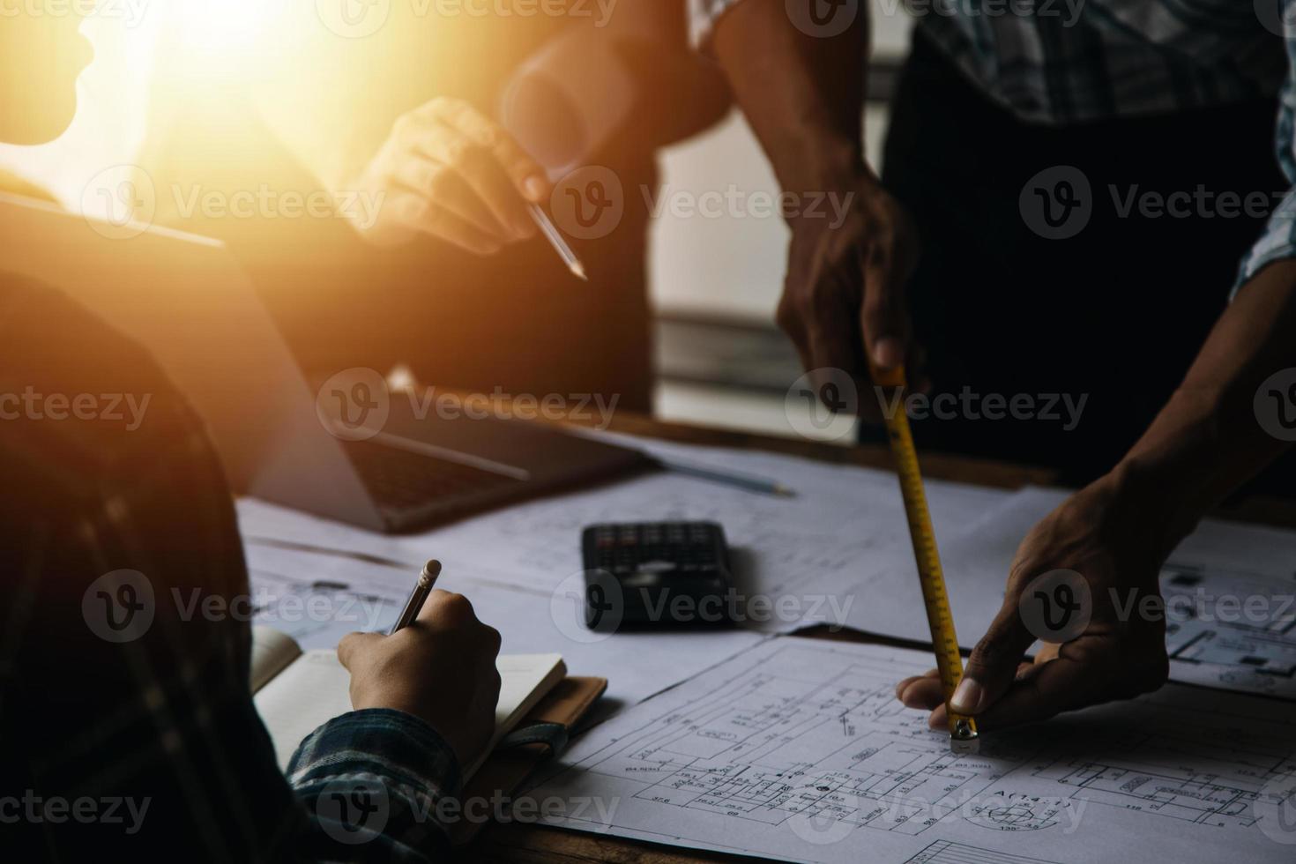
1. how far away is the open notebook from the camera in this shot
No need to be exact. Tell me briefly.
Roughly 1196mm from the viewpoint.
